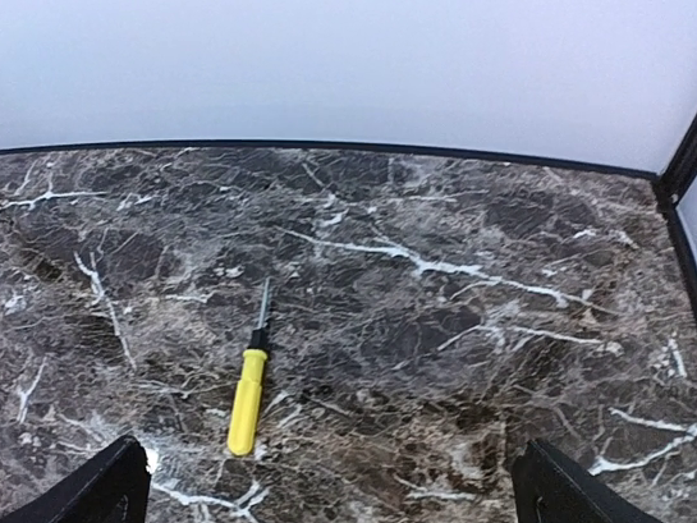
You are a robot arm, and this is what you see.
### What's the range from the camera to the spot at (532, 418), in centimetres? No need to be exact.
30

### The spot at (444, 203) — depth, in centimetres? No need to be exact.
43

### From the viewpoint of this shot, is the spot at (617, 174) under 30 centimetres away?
No

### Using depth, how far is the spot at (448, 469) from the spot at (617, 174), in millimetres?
385

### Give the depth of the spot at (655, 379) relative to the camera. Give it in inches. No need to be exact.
12

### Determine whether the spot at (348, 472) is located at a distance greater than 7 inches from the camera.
Yes

